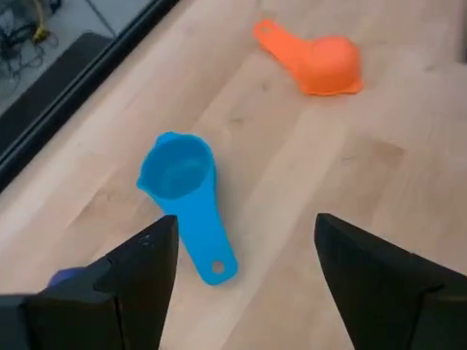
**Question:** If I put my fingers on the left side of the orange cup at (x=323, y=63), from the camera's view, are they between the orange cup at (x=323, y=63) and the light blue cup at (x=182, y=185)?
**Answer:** yes

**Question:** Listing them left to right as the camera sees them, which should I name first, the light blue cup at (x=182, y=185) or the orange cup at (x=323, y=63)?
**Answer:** the light blue cup

